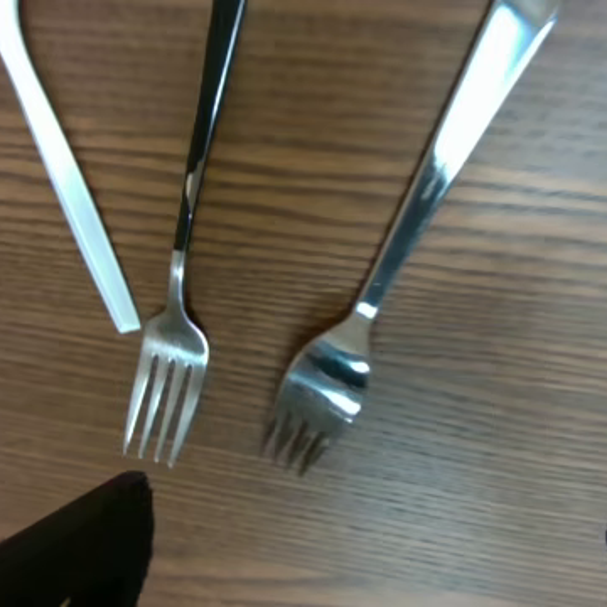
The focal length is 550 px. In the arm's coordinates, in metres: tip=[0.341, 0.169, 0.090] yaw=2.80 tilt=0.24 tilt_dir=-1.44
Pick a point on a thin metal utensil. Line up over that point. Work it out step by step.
Thin metal utensil: pixel (324, 385)
Going straight down, the gripper lands at: (412, 337)
Error right in the picture ≈ -0.029 m
Error up in the picture ≈ -0.017 m
Picture right, in the arm's axes = (cos(yaw), sin(yaw)) = (cos(2.80), sin(2.80)) = (-0.942, 0.335)
Picture up, in the arm's axes = (-sin(yaw), cos(yaw)) = (-0.335, -0.942)
Move = error right × picture right + error up × picture up = -0.029 × (-0.942, 0.335) + (-0.017) × (-0.335, -0.942) = (0.033, 0.006) m
New position = tip + move = (0.341, 0.169) + (0.033, 0.006) = (0.374, 0.175) m
Length of the move = √(0.033² + 0.006²) = 0.034 m
Lined up before the move (within 0.02 m)? 0.034 ≥ 0.02, so no
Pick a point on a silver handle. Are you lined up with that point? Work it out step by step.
Silver handle: pixel (471, 98)
Going straight down, the gripper lands at: (412, 337)
Error right in the picture ≈ 0.016 m
Error up in the picture ≈ 0.077 m
Picture right, in the arm's axes = (cos(yaw), sin(yaw)) = (cos(2.80), sin(2.80)) = (-0.942, 0.335)
Picture up, in the arm's axes = (-sin(yaw), cos(yaw)) = (-0.335, -0.942)
Move = error right × picture right + error up × picture up = 0.016 × (-0.942, 0.335) + 0.077 × (-0.335, -0.942) = (-0.041, -0.067) m
New position = tip + move = (0.341, 0.169) + (-0.041, -0.067) = (0.300, 0.102) m
Length of the move = √((-0.041)² + (-0.067)²) = 0.079 m
Lined up (within 0.02 m)? 0.079 ≥ 0.02, so no
